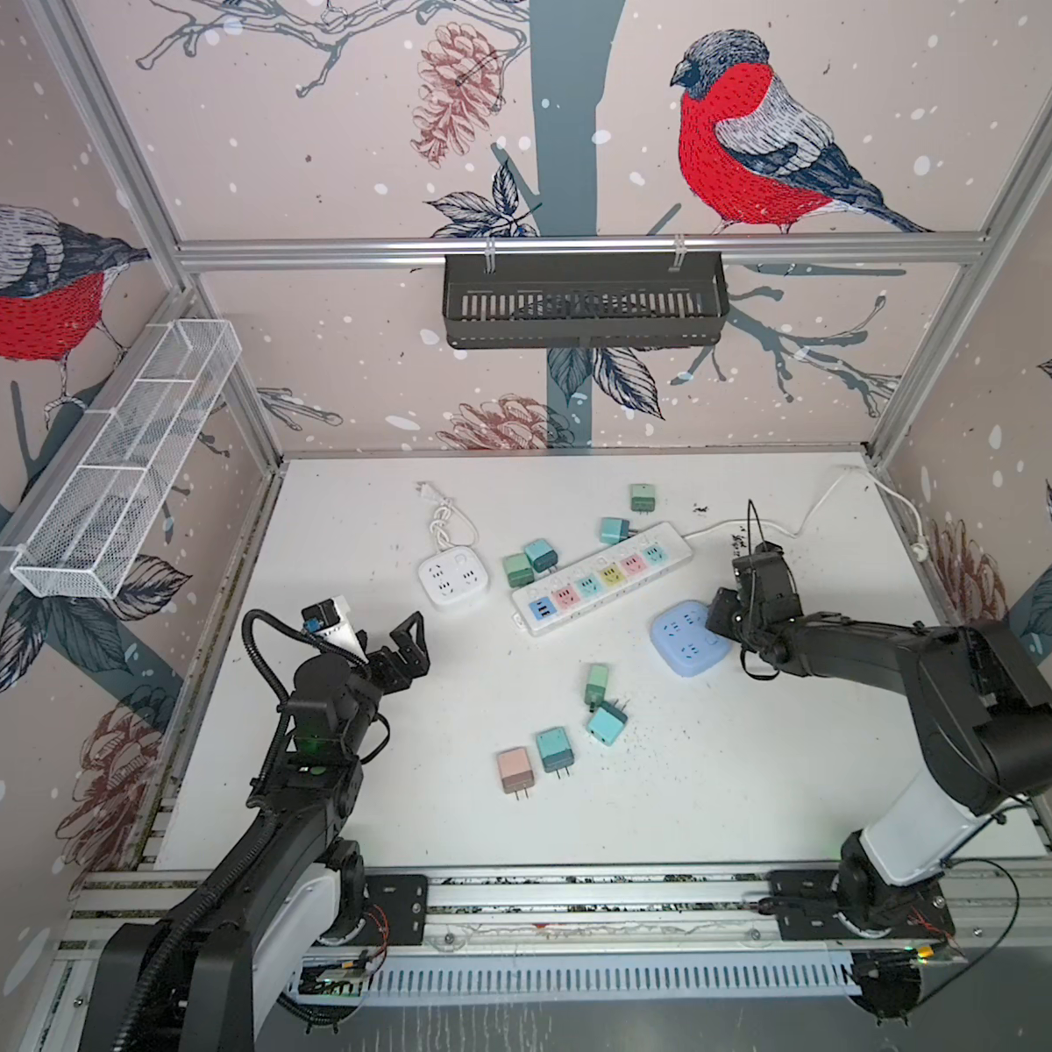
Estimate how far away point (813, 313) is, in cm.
105.7
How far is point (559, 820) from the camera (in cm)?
82.9
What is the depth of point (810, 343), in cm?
110.3
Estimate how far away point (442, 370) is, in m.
1.16
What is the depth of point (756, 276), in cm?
100.5
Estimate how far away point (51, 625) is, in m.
0.74
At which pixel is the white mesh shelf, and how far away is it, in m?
(67, 555), 0.701 m
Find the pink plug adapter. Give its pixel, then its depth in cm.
(516, 773), 83.3 cm
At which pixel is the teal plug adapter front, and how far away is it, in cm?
(557, 755), 84.2 cm
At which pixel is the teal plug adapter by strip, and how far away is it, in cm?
(612, 530), 109.0 cm
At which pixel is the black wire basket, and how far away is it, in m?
(513, 304), 1.079 m
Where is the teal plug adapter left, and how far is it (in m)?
(543, 557), 1.055 m
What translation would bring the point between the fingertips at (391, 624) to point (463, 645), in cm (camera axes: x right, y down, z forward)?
8.4, 5.3, 11.1
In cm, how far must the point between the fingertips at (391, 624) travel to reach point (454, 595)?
15.5
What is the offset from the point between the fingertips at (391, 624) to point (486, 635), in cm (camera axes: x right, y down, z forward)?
11.9, 3.9, 12.1
